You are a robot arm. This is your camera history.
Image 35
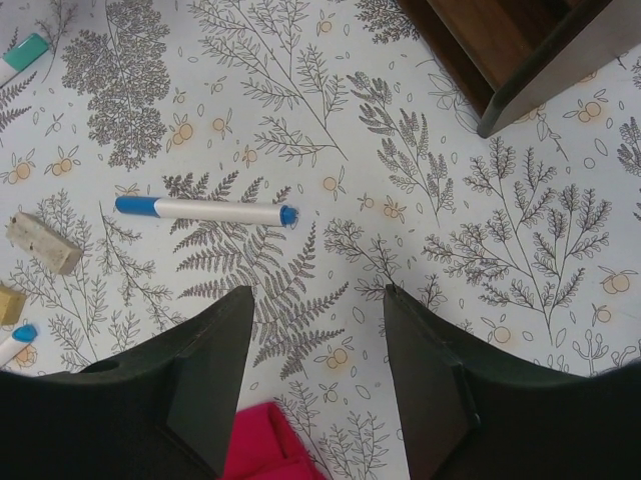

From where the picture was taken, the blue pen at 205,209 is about 9.9 inches away.
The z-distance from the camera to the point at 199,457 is 3.4 inches.
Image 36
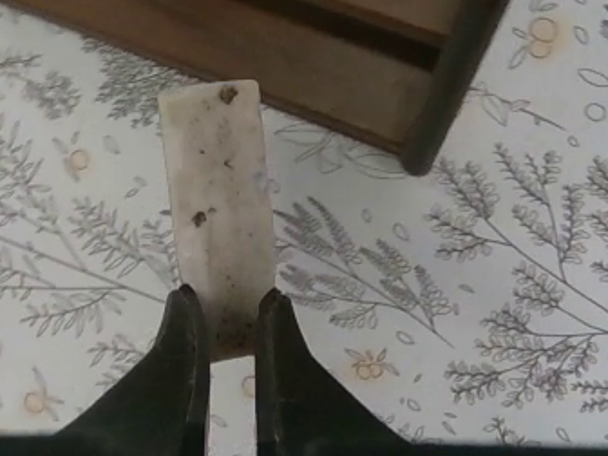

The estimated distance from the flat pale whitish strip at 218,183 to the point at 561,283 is 6.0 inches.
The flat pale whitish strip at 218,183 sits 5.4 inches from the camera.
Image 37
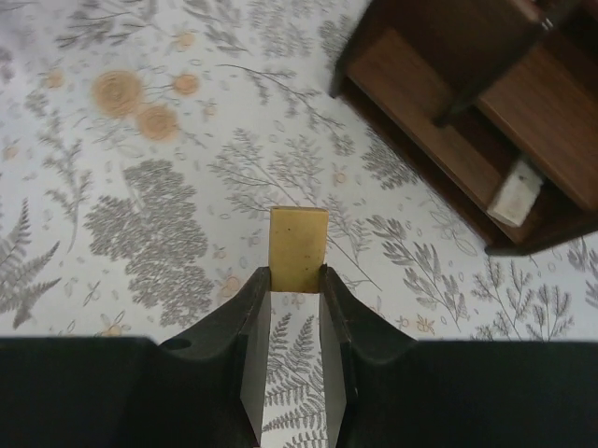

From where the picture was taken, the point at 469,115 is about 9.9 inches away.
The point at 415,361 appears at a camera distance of 1.6 inches.
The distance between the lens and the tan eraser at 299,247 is 5.6 inches.
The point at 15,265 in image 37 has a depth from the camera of 10.9 inches.
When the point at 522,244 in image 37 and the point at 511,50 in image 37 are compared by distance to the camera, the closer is the point at 511,50 in image 37.
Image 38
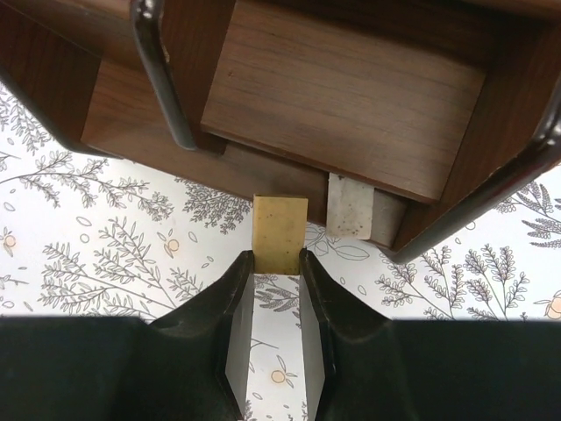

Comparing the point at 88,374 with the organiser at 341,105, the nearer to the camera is the point at 88,374.
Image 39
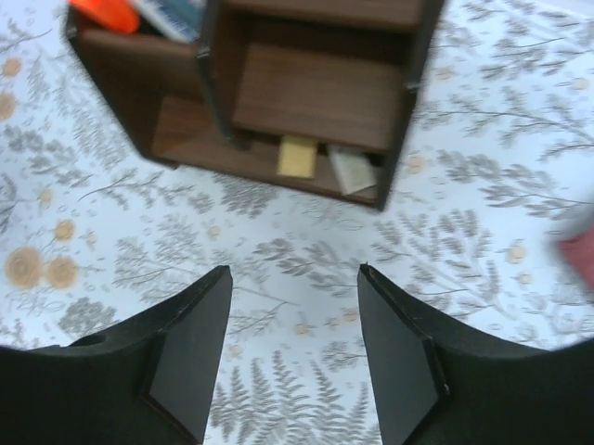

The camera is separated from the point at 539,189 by 10.5 inches.
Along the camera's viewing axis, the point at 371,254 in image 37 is 11.3 inches out.
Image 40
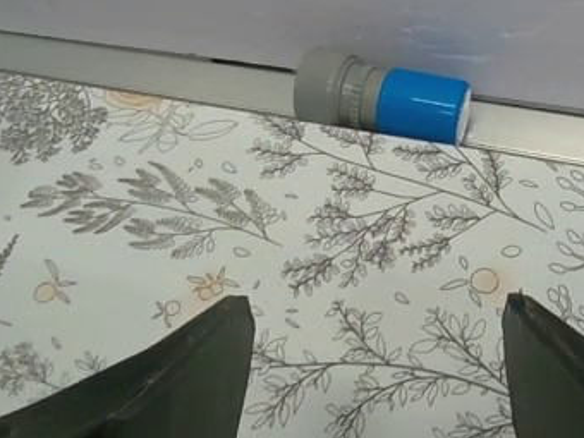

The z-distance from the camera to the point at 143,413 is 3.4 inches.
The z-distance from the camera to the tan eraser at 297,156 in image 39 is 9.4 inches.
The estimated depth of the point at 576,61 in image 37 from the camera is 8.2 inches.
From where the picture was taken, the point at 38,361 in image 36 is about 10.6 inches away.
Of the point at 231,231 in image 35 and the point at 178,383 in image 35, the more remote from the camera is the point at 231,231 in image 35.
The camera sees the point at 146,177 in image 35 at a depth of 10.7 inches.
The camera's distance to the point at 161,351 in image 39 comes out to 2.9 inches.
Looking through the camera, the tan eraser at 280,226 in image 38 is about 5.6 inches away.
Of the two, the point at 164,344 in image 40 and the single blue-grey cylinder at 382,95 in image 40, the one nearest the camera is the point at 164,344 in image 40.
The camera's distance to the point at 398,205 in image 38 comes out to 6.1 inches.
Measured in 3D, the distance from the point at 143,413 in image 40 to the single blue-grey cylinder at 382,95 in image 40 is 7.3 inches.
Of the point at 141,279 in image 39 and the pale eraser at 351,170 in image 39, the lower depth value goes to the pale eraser at 351,170 in image 39.
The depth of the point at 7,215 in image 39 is 13.5 inches.
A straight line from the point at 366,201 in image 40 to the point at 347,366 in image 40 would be 2.4 inches long.
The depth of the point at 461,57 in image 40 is 10.0 inches.
